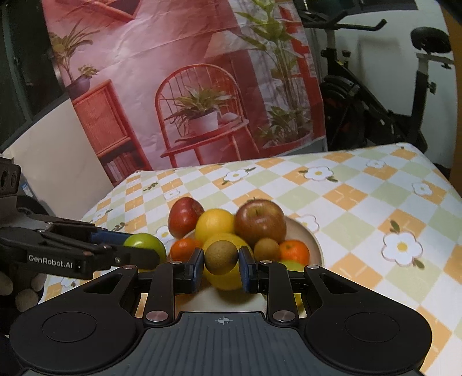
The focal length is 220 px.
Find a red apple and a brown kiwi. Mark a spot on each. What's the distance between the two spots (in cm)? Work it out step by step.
Red apple: pixel (260, 224), depth ≈ 22.7 cm
Brown kiwi: pixel (221, 256), depth ≈ 12.9 cm
Gap across the image ≈ 4.3 cm
Depth gap = 22.7 − 12.9 = 9.8 cm
Straight-line distance = √(gap across the image² + depth gap²) = √(4.3² + 9.8²) = 10.7 cm
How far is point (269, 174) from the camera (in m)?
0.428
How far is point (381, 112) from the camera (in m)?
0.665
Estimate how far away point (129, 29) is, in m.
0.645
